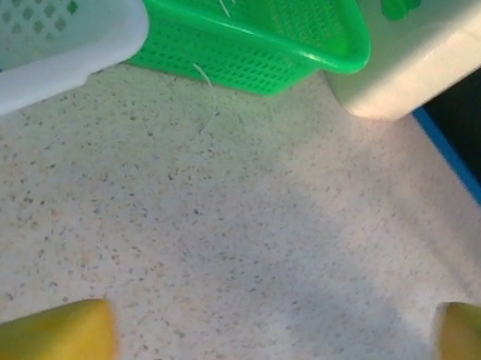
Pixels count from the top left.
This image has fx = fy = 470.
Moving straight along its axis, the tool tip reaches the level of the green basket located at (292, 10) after 0.434 meters.
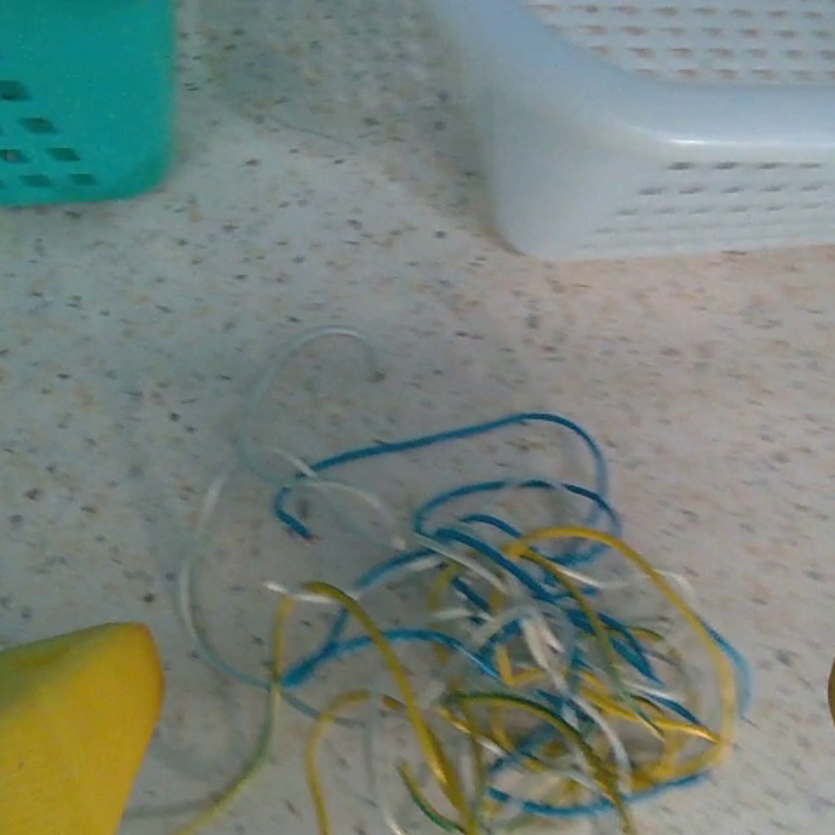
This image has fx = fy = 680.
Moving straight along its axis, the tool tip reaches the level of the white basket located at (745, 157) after 0.045 meters.
